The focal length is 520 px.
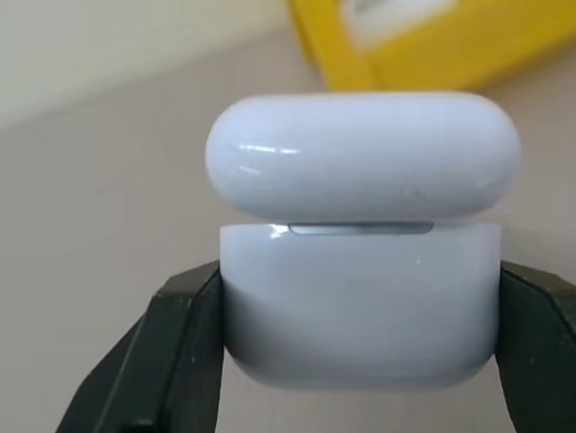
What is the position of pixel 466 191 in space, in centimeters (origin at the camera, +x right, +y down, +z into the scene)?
(2.7, -0.4, 7.8)

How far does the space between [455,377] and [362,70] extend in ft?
0.365

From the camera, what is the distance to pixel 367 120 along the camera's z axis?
0.258 ft

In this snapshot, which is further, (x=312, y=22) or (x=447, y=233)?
(x=312, y=22)

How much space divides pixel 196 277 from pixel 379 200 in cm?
3.4

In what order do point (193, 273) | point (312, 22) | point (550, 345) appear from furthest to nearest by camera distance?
point (312, 22) > point (193, 273) > point (550, 345)

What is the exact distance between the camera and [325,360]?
8.5cm

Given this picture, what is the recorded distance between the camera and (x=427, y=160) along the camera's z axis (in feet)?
0.251

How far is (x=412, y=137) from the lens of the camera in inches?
3.03

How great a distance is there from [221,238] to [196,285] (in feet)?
0.035

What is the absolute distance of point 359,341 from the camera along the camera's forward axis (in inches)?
3.28

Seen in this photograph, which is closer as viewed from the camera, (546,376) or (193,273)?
(546,376)

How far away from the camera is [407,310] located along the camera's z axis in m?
0.082

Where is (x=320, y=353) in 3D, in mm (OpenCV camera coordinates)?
(5, 23, 84)

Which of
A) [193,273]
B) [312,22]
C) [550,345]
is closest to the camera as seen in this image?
[550,345]

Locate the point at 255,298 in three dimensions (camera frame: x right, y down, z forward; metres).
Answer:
(-0.005, 0.014, 0.086)

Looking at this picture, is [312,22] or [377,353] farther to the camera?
[312,22]

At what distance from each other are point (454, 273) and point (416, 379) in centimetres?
1.9

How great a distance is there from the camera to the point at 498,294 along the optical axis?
0.087 m

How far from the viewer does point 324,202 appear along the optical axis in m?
0.079

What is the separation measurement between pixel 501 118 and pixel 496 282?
0.088ft

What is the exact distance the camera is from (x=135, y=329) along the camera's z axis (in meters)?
0.072
